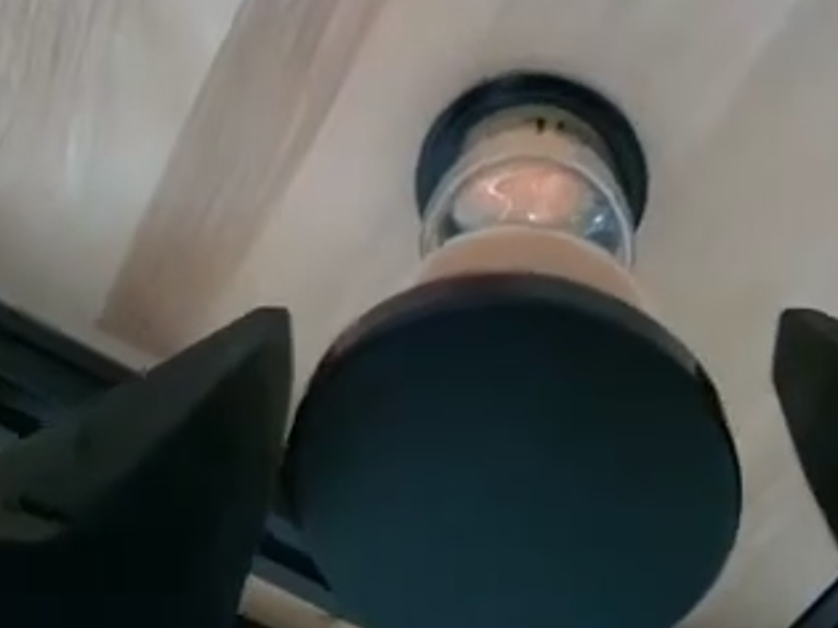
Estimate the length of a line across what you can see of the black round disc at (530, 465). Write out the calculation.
Real span: about 4.2 cm
Edges: (285, 465), (735, 465)
Span in the image = 735 - 285 = 450 px
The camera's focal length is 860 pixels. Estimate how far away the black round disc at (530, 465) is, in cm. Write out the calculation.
Depth = focal length * real span / span in the image = 860 * 4.2 / 450 = 8.0 cm
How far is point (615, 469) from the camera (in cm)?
8.1
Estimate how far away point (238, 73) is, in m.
0.177
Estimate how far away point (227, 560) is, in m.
0.086
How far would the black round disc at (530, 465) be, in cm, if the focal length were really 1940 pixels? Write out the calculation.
Depth = focal length * real span / span in the image = 1940 * 4.2 / 450 = 18.1 cm
